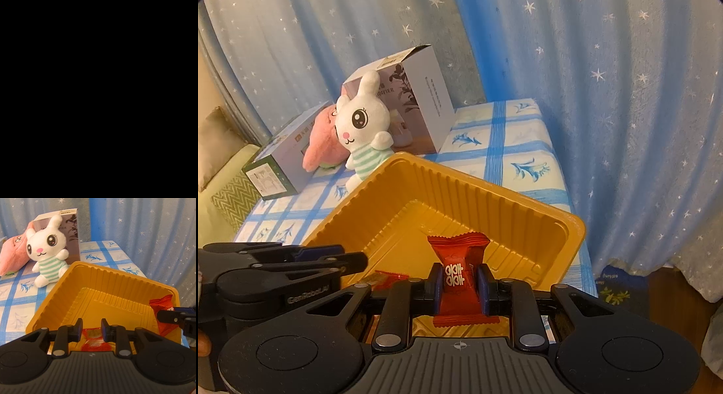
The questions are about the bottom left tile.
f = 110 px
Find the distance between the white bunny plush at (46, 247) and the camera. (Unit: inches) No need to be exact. 9 inches
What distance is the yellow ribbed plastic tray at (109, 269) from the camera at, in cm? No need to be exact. 26 centimetres
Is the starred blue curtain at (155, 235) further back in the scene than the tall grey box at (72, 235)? yep
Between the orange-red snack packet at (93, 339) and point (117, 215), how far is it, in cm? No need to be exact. 54 centimetres
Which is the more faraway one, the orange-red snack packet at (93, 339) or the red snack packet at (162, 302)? the orange-red snack packet
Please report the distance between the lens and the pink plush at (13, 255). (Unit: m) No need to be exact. 0.29 metres
